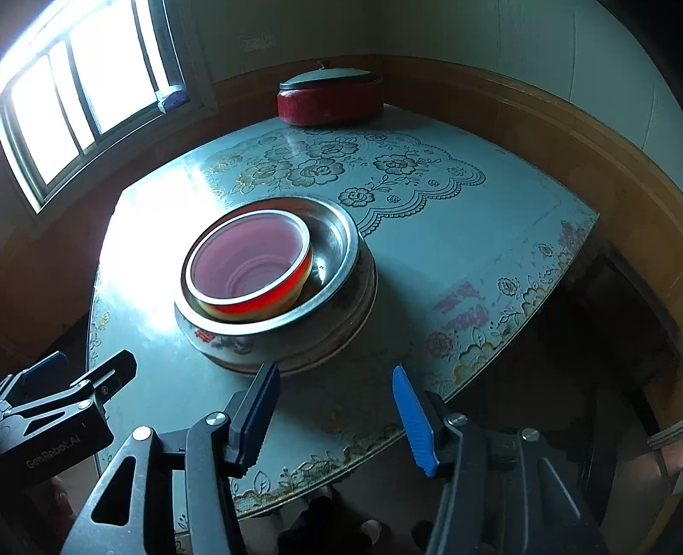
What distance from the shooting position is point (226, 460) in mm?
62

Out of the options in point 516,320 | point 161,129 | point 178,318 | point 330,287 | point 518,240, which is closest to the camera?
point 330,287

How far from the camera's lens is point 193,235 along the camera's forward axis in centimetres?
39.1

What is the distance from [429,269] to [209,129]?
143.4cm

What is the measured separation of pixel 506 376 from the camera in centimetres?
90.1

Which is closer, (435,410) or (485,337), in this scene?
(435,410)

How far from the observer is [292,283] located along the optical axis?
19.9cm

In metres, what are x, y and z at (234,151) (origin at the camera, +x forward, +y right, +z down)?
(0.602, -0.278, -0.399)

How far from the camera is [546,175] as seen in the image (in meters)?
0.427

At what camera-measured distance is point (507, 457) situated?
57 mm

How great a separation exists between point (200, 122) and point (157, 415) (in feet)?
4.746

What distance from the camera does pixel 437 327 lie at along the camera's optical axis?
25.1 cm

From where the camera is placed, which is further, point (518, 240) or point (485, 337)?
point (518, 240)

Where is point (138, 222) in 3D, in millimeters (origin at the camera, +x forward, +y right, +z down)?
(466, -460, -174)

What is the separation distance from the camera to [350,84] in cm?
52.9

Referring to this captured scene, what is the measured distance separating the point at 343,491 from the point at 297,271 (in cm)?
92.4

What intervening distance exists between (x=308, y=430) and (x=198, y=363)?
0.141m

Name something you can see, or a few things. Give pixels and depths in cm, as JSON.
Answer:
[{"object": "red bowl", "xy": [252, 267], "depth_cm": 26.4}]
